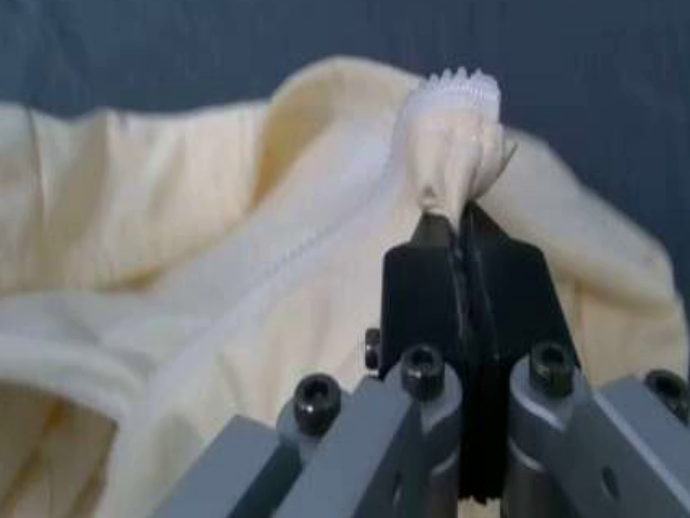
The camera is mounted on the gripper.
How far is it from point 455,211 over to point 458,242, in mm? Roughly 9 mm.
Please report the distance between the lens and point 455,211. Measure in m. The depth is 0.131 m.
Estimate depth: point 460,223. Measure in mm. Roughly 130 mm.
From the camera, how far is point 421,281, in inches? Somewhere near 4.3 in.
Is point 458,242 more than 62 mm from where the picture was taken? Yes
